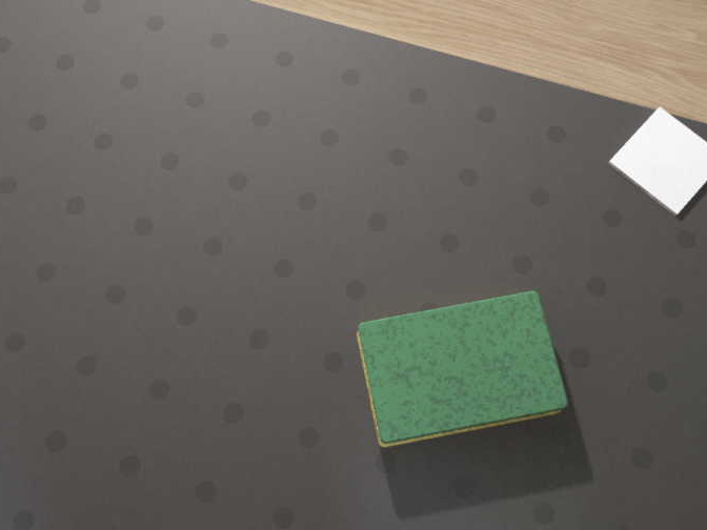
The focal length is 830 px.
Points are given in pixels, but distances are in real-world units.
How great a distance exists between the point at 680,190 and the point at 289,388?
27.4cm

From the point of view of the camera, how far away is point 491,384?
470mm

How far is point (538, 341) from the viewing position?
478 mm

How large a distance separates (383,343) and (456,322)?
4.4 centimetres

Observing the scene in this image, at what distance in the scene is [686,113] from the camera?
1346mm

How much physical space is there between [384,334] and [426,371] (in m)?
0.03

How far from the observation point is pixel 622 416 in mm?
491

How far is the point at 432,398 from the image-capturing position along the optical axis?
467 mm

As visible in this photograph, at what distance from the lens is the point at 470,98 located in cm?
55.2

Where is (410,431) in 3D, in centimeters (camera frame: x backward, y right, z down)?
(-46.1, 3.2, 9.2)

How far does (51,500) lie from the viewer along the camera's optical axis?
1.545ft

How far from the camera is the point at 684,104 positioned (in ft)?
4.43

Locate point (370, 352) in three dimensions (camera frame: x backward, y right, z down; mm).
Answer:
(-474, 10, 50)

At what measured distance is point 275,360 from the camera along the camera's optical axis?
49.8 centimetres

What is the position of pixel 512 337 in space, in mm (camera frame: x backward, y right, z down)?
(-478, 91, 41)
